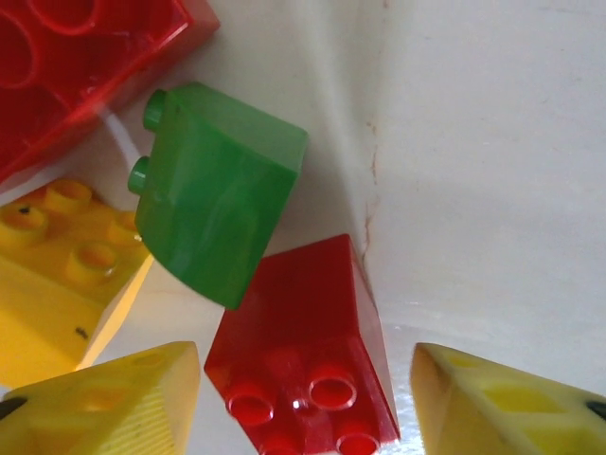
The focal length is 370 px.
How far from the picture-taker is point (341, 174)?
0.09m

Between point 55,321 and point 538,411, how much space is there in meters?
0.10

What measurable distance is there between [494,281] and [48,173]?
12.2cm

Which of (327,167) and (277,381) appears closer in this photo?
(277,381)

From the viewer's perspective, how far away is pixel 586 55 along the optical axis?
76 millimetres

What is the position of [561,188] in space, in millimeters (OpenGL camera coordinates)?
(63, 10, -89)

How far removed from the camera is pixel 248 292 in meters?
0.09

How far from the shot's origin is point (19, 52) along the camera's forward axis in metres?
0.06

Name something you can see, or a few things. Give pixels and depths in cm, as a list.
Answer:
- small red lego [303,332]: 7.0 cm
- larger red lego [86,66]: 6.4 cm
- yellow lego [57,275]: 7.4 cm
- white table [492,171]: 8.8 cm
- green sloped lego [219,190]: 6.4 cm

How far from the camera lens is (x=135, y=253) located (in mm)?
88

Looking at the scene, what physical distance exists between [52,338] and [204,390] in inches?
2.52

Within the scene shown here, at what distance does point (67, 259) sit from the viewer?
77 millimetres

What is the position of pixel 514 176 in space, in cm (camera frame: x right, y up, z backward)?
(5.1, 1.2, -8.9)

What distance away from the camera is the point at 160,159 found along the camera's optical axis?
7.1 cm

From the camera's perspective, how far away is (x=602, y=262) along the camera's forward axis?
0.10 meters

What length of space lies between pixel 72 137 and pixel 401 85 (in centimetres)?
7.3

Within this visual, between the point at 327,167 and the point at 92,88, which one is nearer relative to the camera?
the point at 92,88

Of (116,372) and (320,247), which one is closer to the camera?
(116,372)
